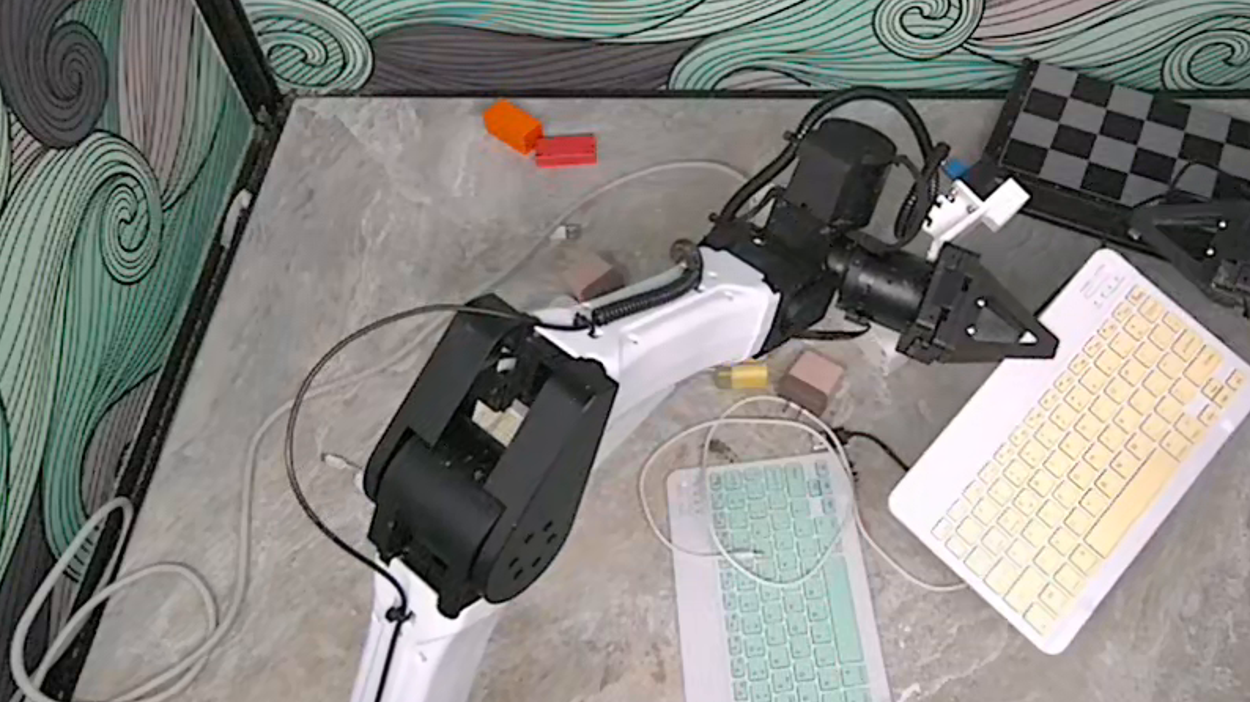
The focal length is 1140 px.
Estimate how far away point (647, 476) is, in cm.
94.7
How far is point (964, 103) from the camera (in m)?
1.243
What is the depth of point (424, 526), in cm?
55.9
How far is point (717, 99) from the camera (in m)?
1.275
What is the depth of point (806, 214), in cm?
77.2
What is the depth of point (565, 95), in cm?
125.4
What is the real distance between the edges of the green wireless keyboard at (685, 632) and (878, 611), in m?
0.148
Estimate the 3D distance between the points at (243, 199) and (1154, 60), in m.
0.984
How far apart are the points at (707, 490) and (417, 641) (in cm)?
38.9
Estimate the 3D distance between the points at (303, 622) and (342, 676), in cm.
5.7
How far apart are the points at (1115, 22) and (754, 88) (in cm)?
39.4
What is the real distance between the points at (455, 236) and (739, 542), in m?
0.421
